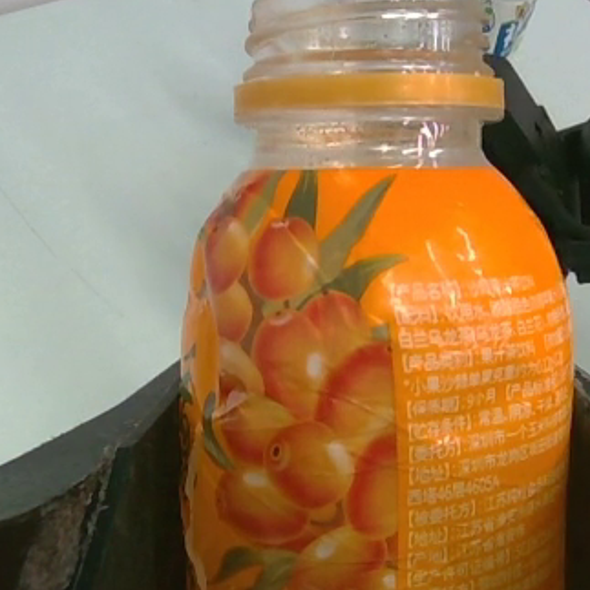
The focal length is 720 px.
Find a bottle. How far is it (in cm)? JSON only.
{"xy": [377, 337], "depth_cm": 9.2}
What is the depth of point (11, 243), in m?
0.516
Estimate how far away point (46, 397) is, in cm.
45.4
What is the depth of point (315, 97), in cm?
10.3
